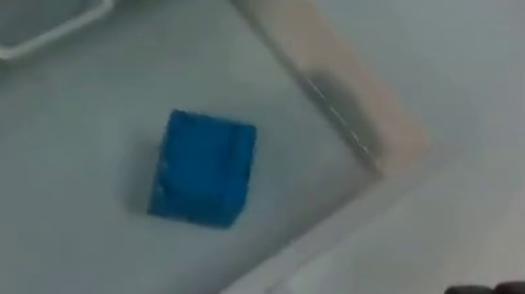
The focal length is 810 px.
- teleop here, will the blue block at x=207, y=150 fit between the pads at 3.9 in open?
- Yes
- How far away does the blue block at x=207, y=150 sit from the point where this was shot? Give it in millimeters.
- Roughly 443 mm
